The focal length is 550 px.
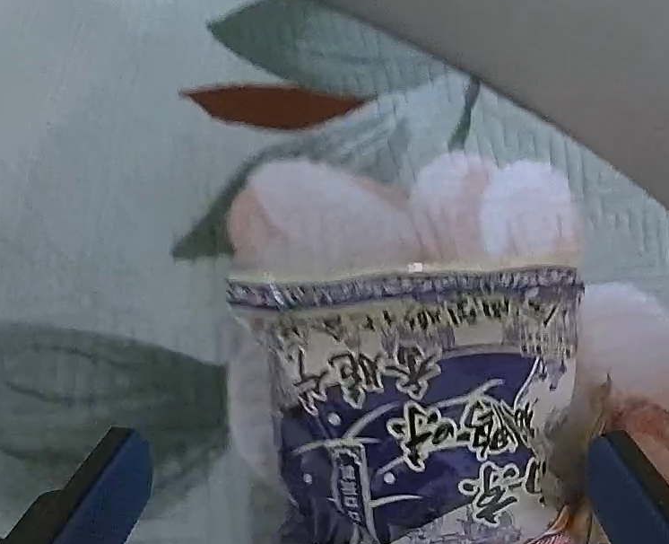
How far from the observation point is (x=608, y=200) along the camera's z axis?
26.1cm

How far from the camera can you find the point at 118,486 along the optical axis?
97 millimetres

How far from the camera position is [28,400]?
0.170m

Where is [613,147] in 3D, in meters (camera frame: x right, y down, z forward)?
(0.141, -0.064, 0.252)

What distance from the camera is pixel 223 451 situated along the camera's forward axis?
0.176 m

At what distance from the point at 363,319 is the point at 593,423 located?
0.283 feet

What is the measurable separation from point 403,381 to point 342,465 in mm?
30

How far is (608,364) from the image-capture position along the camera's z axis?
21.4 centimetres

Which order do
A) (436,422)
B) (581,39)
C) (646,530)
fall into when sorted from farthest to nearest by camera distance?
(581,39), (436,422), (646,530)

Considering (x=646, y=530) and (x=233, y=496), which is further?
(x=233, y=496)

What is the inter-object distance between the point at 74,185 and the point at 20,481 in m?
0.128

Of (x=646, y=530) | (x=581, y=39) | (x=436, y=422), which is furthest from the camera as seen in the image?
(x=581, y=39)

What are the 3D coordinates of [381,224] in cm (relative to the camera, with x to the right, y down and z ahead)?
(2.0, -2.0, 23.5)

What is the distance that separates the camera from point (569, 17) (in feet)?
0.718

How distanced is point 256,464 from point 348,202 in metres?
0.118

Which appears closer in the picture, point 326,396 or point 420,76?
point 326,396

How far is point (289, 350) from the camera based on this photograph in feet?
0.525

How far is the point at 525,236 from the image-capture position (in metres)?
0.246

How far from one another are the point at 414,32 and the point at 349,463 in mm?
226

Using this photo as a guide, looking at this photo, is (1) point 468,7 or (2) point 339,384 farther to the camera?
(1) point 468,7

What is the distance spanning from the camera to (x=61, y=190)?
0.726 feet

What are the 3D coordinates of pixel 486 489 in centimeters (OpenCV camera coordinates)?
(4.4, 6.4, 15.0)
